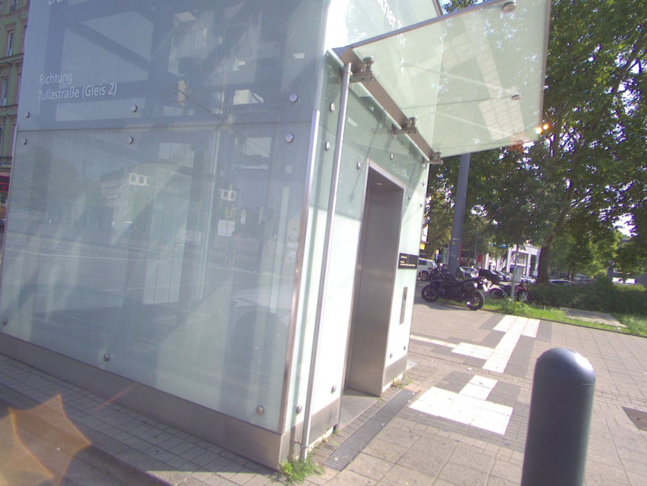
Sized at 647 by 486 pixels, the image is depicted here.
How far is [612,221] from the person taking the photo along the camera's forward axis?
26480 millimetres

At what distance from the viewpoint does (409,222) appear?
4355mm

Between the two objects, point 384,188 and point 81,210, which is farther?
point 384,188

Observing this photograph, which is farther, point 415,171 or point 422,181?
point 422,181

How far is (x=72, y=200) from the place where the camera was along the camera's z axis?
357 centimetres

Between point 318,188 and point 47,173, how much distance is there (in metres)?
2.74

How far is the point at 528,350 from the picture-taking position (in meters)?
7.31

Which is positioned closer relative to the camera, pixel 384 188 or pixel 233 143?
pixel 233 143

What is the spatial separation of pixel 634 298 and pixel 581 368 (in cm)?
1908

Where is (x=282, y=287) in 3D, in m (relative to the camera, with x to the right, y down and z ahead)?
(-0.25, 0.27, 2.50)

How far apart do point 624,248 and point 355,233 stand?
143 feet

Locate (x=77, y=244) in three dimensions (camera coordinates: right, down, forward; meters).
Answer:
(-2.08, 0.02, 3.49)

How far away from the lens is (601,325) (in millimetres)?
11399

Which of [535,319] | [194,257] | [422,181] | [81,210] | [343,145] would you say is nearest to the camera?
[343,145]

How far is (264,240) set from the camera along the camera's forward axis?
2.62m

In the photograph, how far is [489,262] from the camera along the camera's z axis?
7465cm

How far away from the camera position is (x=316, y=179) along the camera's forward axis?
8.32 feet

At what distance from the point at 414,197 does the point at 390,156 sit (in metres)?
0.85

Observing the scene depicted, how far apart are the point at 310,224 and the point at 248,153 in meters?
0.64

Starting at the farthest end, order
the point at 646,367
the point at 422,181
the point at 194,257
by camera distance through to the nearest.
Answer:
the point at 646,367, the point at 422,181, the point at 194,257

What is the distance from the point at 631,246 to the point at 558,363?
3065 centimetres

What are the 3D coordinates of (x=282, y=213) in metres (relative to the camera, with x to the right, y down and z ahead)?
(-0.26, -0.18, 2.56)

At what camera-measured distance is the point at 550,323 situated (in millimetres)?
10642
